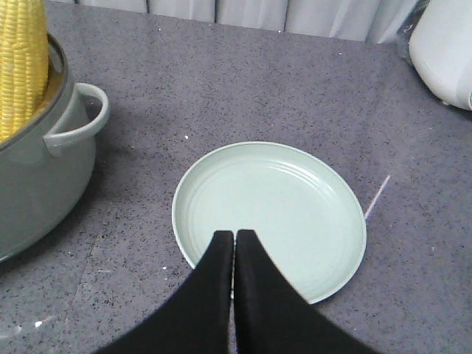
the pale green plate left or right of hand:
Right
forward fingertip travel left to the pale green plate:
28.2 cm
